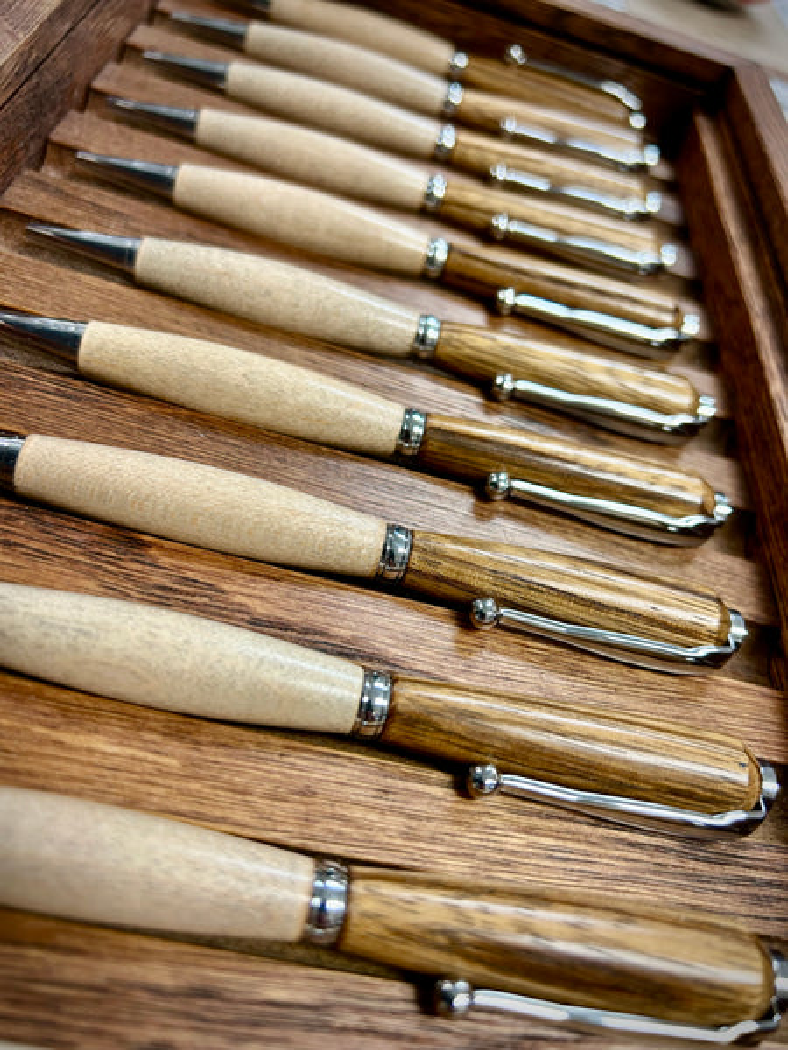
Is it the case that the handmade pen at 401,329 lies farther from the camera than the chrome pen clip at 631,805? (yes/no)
Yes
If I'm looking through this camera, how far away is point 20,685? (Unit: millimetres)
206 millimetres
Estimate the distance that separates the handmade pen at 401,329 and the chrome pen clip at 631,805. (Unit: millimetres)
92 millimetres
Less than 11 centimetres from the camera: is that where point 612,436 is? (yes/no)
No
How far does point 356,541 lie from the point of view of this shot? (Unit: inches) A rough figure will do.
9 inches
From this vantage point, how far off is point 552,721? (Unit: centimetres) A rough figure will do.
22 centimetres
